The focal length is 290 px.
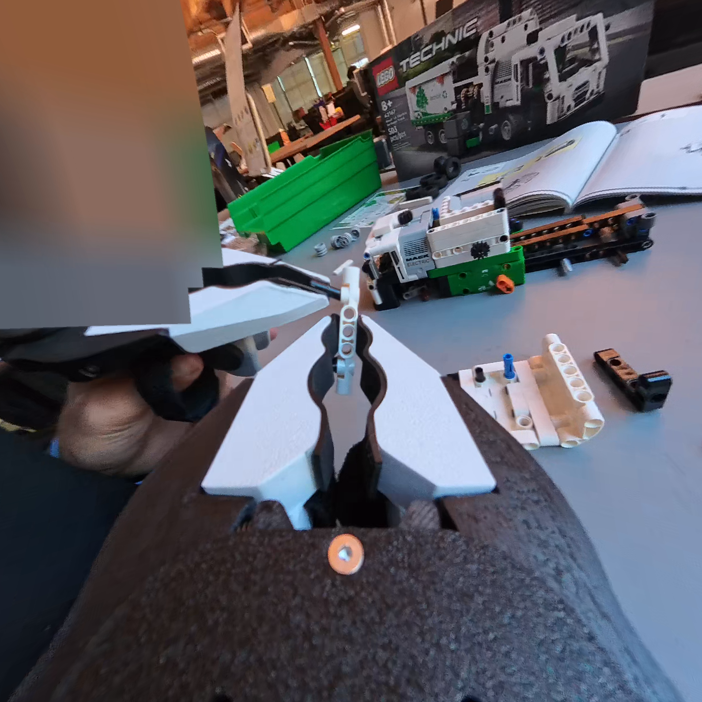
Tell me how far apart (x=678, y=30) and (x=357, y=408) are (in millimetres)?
1486

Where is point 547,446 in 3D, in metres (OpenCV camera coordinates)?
(0.097, 0.047, 0.146)

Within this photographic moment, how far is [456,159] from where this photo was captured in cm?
47.5

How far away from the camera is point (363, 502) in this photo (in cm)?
15.2

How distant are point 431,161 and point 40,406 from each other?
3.132 feet

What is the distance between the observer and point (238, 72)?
3.322 feet

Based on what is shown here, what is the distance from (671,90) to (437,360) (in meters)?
0.530

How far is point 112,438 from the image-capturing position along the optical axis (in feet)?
0.530

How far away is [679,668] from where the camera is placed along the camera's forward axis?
3.48 inches

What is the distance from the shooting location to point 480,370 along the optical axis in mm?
176

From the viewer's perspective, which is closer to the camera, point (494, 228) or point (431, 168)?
point (494, 228)

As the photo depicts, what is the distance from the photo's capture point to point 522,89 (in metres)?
0.421

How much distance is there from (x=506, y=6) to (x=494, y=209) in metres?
0.387

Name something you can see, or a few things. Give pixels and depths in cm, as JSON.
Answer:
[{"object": "green bin", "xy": [308, 201], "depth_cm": 55.0}, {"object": "open manual", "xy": [592, 167], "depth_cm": 30.6}, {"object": "white sub-assembly", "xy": [539, 402], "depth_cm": 15.6}, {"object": "white holed beam", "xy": [348, 327], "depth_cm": 12.8}]

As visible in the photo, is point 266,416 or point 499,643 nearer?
point 499,643

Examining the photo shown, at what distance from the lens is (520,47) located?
0.393 m

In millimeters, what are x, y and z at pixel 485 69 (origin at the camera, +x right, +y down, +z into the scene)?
(194, -406, 425)

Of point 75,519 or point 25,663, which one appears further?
point 75,519
